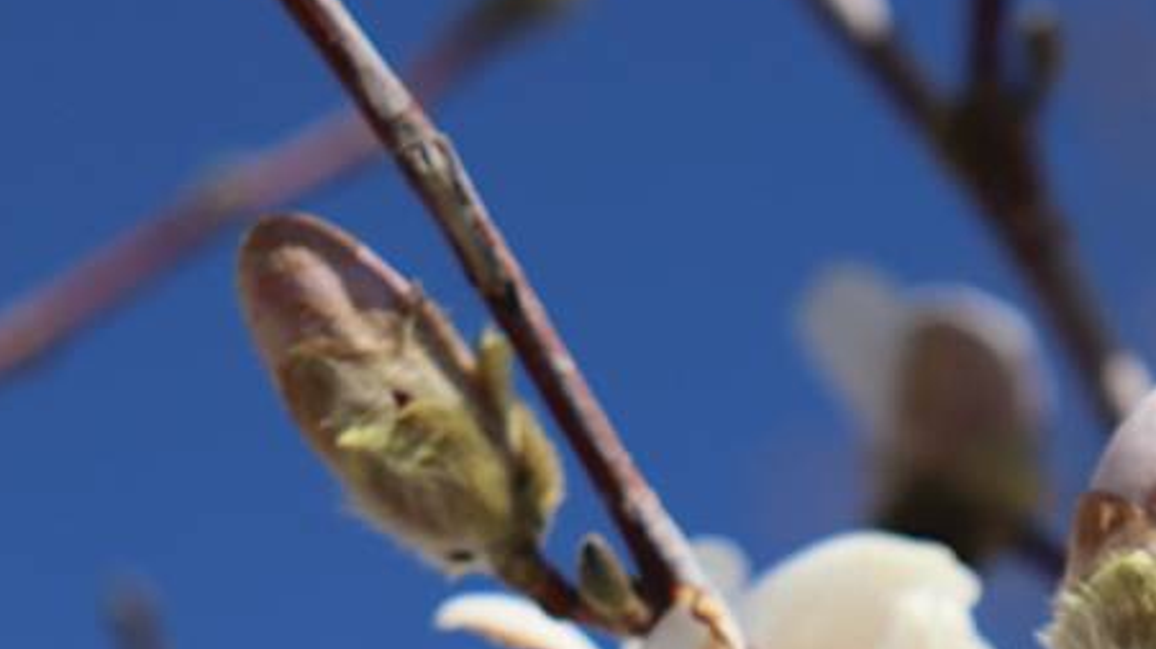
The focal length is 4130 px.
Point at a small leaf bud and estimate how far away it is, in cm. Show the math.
Position in the image: (398, 398)
Edge pixels: (255, 227), (534, 557)
Apparent size = √((534 - 255)² + (557 - 227)²) = 432 px
Actual size ≈ 3.2 cm
Distance = focal length × actual size / apparent size = 4130 × 3.2 / 432 = 30.6 cm
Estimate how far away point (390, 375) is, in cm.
30.4
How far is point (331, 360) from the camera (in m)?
0.303
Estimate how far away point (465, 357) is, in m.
0.309
